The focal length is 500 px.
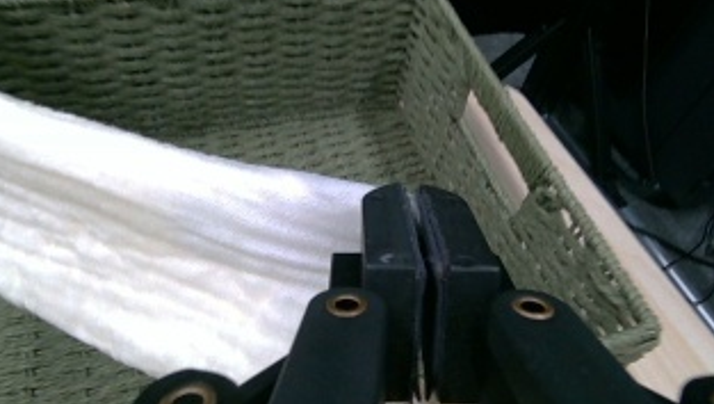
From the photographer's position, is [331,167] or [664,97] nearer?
[331,167]

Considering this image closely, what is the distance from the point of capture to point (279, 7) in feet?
1.032

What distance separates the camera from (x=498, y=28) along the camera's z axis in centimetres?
122.9

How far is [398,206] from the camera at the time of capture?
0.094m

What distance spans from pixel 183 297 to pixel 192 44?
0.730ft

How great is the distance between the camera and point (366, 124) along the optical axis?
1.307ft

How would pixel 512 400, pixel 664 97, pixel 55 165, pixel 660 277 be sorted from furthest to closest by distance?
pixel 664 97 > pixel 660 277 > pixel 55 165 > pixel 512 400

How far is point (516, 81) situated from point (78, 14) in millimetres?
1264

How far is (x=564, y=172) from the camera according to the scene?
39.8 cm

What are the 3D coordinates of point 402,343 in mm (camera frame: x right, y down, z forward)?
(7, 22, 76)

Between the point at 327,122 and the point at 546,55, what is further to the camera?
the point at 546,55

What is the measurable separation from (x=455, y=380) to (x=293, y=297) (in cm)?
7.4

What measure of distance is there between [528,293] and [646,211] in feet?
4.569

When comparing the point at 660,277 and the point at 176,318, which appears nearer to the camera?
the point at 176,318

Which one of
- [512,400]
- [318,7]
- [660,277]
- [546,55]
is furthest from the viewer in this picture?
[546,55]

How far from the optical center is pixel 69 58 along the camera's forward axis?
296 millimetres

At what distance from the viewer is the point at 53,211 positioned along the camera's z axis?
0.146 meters

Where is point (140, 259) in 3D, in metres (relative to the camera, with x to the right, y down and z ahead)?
(-0.062, 0.016, 0.143)

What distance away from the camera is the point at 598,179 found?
1.287 metres

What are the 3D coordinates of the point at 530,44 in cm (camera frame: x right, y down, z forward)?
(42.9, -39.0, 121.1)

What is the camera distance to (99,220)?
145 mm

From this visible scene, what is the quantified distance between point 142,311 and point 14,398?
179 millimetres

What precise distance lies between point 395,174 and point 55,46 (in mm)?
233
